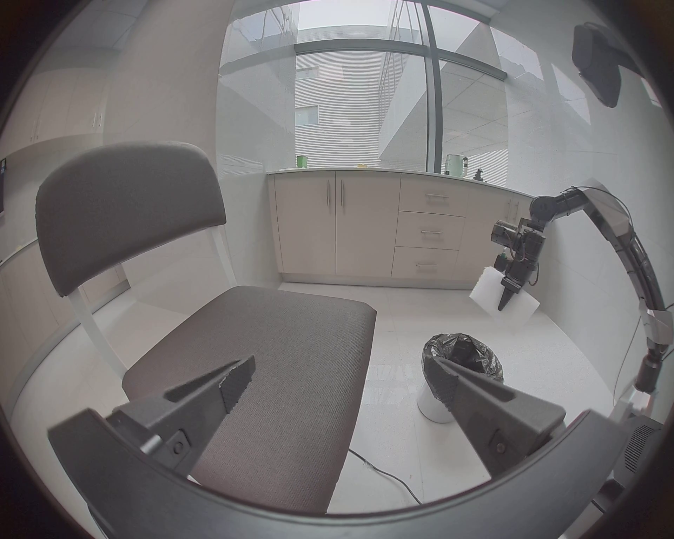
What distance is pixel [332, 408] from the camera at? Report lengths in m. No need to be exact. It's about 0.18 meters away.
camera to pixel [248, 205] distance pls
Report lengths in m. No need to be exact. It's about 0.83 meters away.
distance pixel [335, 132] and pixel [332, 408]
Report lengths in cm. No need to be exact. I'd say 187 centimeters.
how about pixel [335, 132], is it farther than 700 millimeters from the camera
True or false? True.
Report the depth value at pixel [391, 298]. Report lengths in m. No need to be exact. Depth: 1.18 meters.
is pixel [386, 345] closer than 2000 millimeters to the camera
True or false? True.
